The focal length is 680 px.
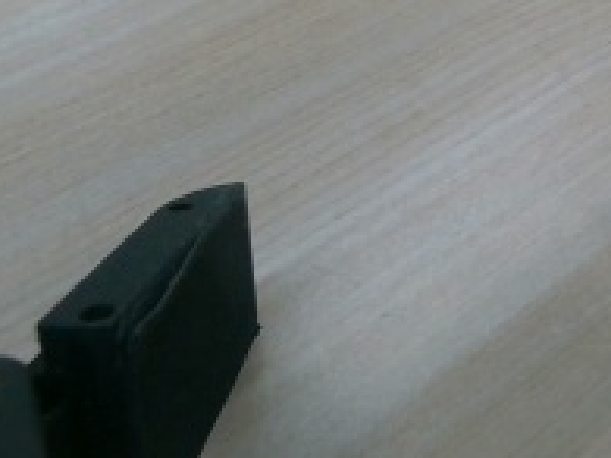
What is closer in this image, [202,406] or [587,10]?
[202,406]

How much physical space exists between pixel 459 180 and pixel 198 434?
0.07 metres

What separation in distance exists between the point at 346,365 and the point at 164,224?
43mm

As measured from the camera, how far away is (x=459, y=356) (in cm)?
11.2

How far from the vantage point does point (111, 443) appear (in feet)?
0.23

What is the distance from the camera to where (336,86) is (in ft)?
0.44

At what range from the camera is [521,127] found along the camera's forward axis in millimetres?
129

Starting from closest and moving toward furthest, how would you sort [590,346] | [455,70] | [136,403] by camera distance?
[136,403] → [590,346] → [455,70]

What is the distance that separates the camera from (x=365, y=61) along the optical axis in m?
0.14

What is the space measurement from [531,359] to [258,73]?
0.243ft

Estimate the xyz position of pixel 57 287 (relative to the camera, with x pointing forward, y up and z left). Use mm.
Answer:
(120, -9, 39)

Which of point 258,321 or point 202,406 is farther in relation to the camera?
point 258,321

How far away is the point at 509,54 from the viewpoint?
136 mm

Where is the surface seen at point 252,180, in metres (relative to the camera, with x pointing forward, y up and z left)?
(0.126, 0.009, 0.009)

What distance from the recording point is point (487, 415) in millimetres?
109

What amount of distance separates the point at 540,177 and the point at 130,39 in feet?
0.28

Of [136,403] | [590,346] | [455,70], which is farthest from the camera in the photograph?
[455,70]

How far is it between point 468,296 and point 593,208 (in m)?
0.03

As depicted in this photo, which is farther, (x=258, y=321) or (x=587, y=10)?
(x=587, y=10)

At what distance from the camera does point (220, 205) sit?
3.45 inches

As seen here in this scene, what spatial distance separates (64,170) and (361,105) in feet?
0.18

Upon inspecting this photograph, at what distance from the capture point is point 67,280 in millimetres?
120

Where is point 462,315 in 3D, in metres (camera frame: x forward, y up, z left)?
(0.115, -0.015, -0.027)
